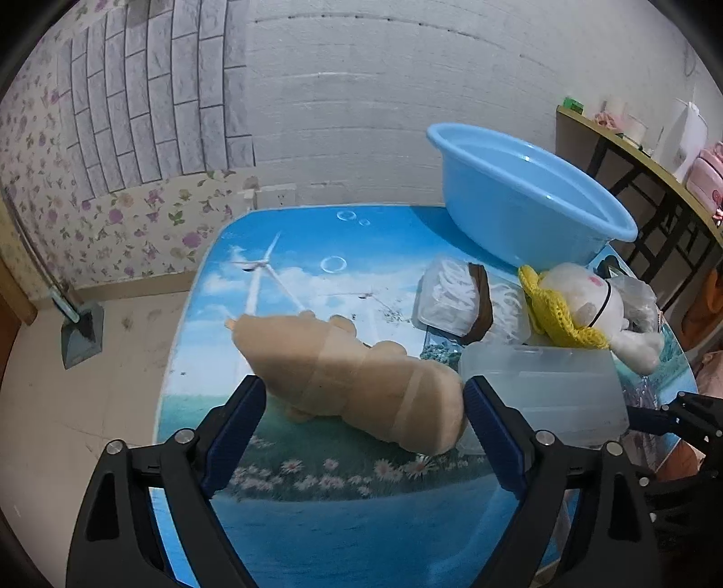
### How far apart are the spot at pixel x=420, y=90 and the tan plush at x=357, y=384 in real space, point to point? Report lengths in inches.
~27.9 inches

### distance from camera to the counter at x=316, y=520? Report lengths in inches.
~4.1 inches

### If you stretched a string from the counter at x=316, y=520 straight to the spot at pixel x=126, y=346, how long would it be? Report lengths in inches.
~39.9 inches

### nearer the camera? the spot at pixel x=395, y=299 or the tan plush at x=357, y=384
The tan plush at x=357, y=384

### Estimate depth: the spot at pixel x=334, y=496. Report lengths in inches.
~4.4 inches

